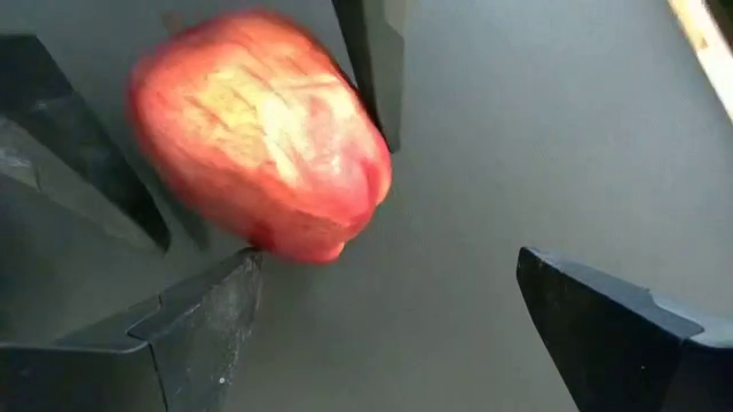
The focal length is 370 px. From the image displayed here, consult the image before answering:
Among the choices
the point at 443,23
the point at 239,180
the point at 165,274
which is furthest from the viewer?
the point at 443,23

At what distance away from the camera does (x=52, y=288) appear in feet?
0.45

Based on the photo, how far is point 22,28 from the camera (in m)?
0.15

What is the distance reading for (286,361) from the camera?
140mm

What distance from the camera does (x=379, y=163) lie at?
0.339ft

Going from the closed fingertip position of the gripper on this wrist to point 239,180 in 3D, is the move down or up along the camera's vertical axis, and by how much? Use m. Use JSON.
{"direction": "up", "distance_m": 0.025}

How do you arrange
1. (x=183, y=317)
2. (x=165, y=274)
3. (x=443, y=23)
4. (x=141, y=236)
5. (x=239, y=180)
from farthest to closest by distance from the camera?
(x=443, y=23) → (x=165, y=274) → (x=141, y=236) → (x=239, y=180) → (x=183, y=317)

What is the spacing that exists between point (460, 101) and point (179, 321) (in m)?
0.14

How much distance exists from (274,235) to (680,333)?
85mm

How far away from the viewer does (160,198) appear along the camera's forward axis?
0.14 metres

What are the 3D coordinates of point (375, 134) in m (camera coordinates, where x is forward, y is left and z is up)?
(0.104, -0.002, 0.020)

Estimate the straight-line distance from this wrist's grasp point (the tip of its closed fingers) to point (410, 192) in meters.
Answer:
0.05

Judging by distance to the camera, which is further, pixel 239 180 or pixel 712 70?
pixel 712 70

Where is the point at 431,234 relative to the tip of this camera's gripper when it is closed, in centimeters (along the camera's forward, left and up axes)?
(4.3, -1.6, 0.7)

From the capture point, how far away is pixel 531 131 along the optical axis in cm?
16.3

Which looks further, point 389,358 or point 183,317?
point 389,358

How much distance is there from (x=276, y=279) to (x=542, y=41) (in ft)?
0.52

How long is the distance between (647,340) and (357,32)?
9.0cm

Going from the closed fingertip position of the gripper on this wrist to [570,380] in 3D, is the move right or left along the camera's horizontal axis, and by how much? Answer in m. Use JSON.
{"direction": "right", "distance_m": 0.037}

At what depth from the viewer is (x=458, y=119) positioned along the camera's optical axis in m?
0.16

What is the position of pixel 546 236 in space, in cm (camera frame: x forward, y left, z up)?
(15.6, -7.6, -1.3)

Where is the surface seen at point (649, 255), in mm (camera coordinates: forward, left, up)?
(159, -122, -21)

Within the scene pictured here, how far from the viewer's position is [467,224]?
0.15 m

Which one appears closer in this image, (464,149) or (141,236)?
(141,236)

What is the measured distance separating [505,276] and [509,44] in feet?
0.34

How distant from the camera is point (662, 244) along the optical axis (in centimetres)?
16.0

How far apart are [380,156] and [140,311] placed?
0.220 feet
